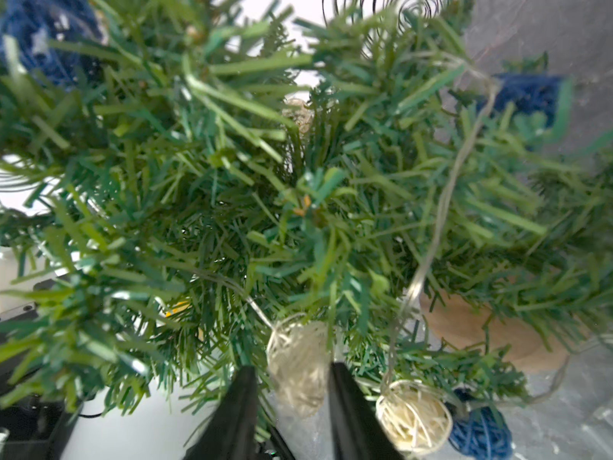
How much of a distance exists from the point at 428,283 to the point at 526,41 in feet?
1.06

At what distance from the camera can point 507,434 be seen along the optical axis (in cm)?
12.3

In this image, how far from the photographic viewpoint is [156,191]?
0.245 feet

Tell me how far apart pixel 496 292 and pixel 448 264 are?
2.7 cm

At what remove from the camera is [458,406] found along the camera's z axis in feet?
0.41

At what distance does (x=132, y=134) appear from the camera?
0.07 m

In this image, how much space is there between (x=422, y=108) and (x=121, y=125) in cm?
9.4

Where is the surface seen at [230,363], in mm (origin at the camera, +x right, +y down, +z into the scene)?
(-35, 56, 115)

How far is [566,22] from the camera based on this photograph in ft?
0.92

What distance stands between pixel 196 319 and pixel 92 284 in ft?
0.19

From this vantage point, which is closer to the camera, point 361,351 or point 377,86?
point 377,86

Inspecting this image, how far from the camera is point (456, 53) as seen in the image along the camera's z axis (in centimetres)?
9.7

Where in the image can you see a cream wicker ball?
(298, 358)

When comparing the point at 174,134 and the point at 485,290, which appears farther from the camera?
the point at 485,290

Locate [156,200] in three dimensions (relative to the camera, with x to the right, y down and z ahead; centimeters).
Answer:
(-4.7, -0.9, 7.7)

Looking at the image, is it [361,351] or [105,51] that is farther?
[361,351]

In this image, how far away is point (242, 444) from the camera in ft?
0.23

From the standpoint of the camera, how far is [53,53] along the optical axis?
65mm
